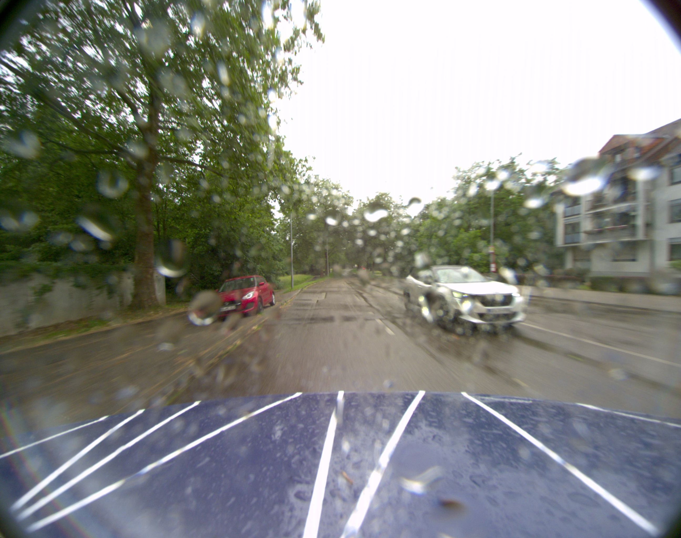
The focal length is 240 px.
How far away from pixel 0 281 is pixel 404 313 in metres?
11.9

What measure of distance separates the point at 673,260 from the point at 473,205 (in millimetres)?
15482

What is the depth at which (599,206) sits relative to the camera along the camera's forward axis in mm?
21019

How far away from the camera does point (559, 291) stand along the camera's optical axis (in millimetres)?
13782

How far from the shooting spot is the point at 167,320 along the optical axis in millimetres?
9822

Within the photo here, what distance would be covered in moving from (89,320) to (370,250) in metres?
63.7

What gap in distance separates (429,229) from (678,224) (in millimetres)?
19277

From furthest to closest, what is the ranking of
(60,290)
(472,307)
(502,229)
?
(502,229), (60,290), (472,307)

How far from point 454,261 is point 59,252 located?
120 ft

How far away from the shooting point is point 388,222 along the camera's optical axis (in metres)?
48.1

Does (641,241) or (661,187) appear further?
(641,241)

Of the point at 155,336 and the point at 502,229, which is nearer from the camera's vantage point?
the point at 155,336

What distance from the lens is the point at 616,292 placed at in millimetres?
12906

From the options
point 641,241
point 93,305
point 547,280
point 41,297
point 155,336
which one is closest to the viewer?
point 155,336

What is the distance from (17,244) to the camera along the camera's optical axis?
1791cm

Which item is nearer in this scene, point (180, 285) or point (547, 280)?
point (547, 280)

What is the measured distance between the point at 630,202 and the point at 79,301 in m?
33.8

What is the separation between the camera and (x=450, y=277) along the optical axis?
24.6ft

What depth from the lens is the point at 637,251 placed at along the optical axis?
19.0m

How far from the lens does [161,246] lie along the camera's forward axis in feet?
52.2

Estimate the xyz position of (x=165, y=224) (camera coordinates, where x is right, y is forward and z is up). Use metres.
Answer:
(-13.92, 18.83, 3.70)

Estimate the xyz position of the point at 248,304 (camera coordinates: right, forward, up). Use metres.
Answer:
(-3.05, 7.79, -1.06)

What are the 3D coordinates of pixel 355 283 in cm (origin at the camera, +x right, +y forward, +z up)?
(144, 2511, -123)
